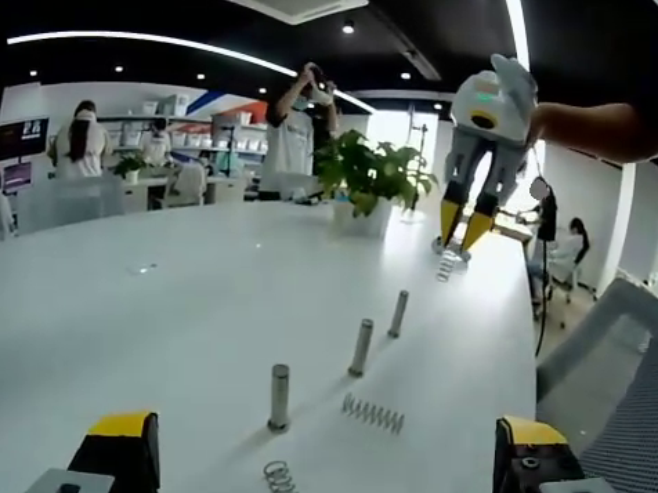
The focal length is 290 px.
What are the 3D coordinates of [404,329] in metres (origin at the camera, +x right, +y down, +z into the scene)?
(0.097, 0.105, 0.356)

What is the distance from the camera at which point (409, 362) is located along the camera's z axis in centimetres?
28.5

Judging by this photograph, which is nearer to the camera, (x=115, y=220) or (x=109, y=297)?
(x=109, y=297)

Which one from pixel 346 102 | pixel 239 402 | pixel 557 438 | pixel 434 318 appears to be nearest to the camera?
pixel 557 438

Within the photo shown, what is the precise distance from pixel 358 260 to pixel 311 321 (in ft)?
0.983

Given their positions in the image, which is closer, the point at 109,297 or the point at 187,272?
the point at 109,297

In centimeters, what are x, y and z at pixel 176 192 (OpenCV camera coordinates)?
(-143.2, -54.4, 246.4)

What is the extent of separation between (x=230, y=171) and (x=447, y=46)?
3524 mm

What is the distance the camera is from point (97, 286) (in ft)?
1.125

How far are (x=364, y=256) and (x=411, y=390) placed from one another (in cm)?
43.9

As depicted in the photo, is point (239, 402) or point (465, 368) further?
point (465, 368)

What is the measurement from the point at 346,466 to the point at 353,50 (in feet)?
15.828

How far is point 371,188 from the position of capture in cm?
86.2

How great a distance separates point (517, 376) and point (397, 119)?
5.574 metres

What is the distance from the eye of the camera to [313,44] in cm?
370.2

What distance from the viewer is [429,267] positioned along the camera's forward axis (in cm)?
65.9

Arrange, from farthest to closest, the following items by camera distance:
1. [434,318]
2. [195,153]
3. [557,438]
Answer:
[195,153] > [434,318] > [557,438]

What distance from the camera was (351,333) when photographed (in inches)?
13.15

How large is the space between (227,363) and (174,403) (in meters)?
0.070

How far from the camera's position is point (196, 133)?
4467 mm

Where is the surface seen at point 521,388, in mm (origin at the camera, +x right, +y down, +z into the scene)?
(216, 151, 243)

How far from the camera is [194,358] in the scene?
0.244m

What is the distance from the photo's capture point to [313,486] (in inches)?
5.35
